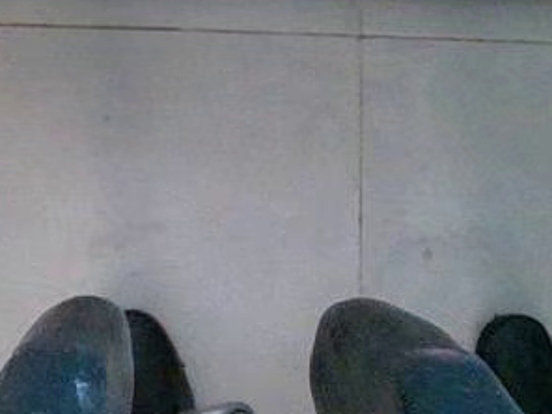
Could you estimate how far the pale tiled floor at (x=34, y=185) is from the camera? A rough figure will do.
Its depth is about 64cm.
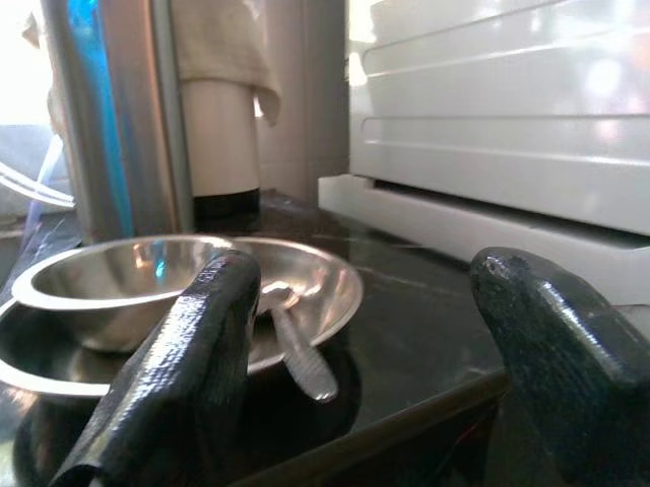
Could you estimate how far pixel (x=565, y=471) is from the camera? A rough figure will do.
Its depth is about 7cm.
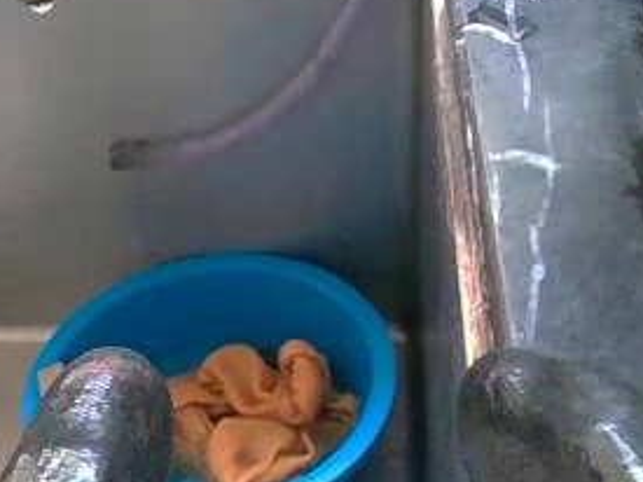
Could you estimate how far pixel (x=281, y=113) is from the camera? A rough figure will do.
Its depth is about 41cm.
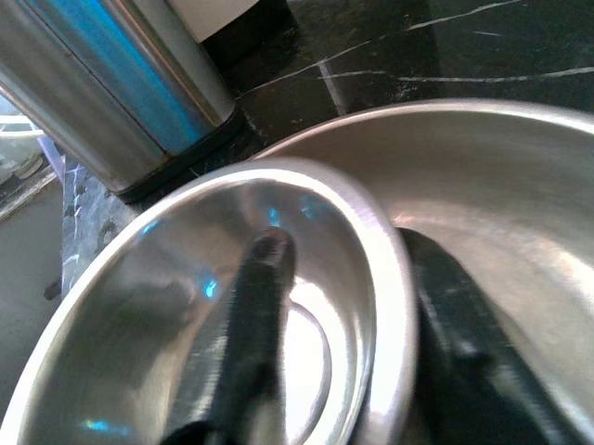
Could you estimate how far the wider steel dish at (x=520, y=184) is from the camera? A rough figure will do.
Its depth is about 11cm.
